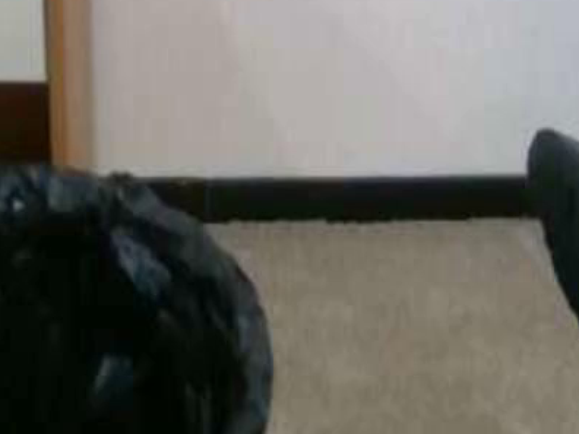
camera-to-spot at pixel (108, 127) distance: 33.6 inches.
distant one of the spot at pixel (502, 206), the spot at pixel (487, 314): The spot at pixel (502, 206).
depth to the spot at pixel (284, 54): 34.3 inches.
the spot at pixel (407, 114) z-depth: 36.9 inches.
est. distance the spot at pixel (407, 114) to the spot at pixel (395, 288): 6.9 inches.
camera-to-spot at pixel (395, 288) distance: 34.4 inches.
